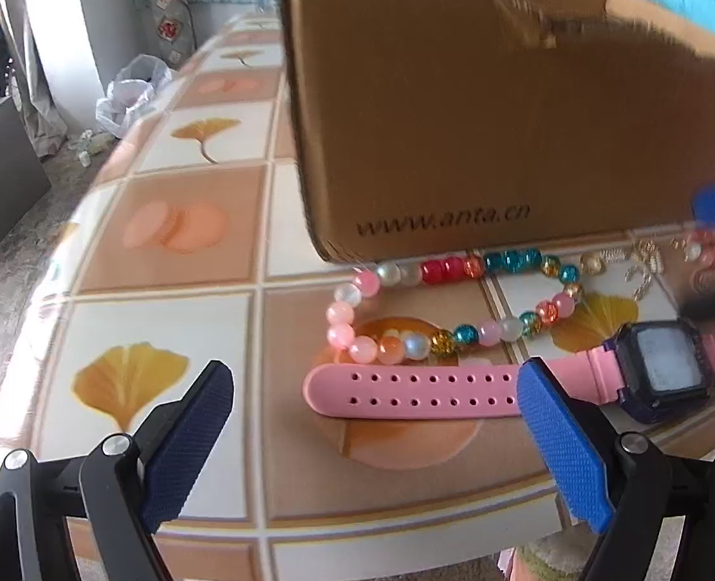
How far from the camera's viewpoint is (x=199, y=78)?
322mm

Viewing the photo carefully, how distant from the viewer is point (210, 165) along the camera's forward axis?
0.212 meters

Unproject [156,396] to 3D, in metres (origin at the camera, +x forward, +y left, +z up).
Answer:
(0.119, 0.069, -0.037)

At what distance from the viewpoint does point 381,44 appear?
0.332 ft

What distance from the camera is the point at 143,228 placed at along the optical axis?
0.578 ft

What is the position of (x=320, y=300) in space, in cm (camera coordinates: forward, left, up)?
(14.5, 1.4, -0.4)

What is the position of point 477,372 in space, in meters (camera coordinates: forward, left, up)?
(0.121, -0.038, -0.027)

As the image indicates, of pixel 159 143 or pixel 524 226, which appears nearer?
pixel 524 226

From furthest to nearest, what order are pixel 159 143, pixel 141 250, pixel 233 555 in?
pixel 159 143
pixel 141 250
pixel 233 555

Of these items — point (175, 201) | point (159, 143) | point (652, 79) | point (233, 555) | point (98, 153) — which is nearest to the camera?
point (233, 555)

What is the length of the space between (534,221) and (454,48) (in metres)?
0.086

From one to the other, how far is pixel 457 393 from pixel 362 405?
3.0 centimetres

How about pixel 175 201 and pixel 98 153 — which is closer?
pixel 175 201

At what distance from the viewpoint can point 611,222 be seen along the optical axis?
16.6 cm

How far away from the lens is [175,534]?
0.294 ft

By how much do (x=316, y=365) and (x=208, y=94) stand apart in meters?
0.274

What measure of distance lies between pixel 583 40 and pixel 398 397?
5.40 inches

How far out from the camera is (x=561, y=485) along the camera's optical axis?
76 mm

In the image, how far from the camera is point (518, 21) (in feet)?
0.316

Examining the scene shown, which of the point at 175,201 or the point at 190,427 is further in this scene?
the point at 175,201

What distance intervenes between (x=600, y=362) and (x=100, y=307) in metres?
0.195

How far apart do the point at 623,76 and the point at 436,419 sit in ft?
0.481

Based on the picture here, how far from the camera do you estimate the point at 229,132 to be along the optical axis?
238 millimetres
